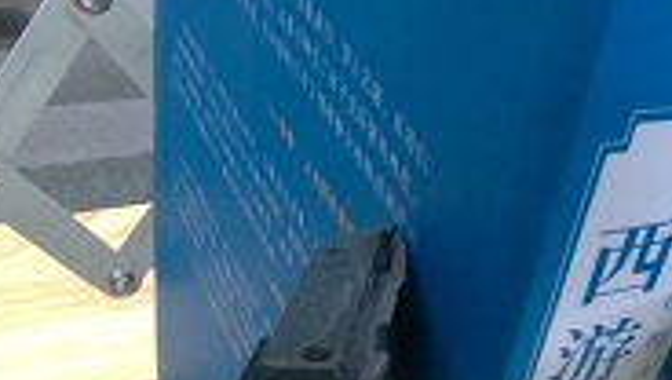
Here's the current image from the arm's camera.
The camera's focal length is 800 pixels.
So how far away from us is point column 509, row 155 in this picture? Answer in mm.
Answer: 66mm
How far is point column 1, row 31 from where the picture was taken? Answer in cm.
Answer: 184.1cm
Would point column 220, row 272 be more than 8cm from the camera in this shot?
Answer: Yes
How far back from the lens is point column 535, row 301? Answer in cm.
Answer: 6.6cm
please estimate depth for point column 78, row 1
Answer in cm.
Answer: 21.7cm
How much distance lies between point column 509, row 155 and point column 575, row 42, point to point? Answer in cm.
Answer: 1.2cm
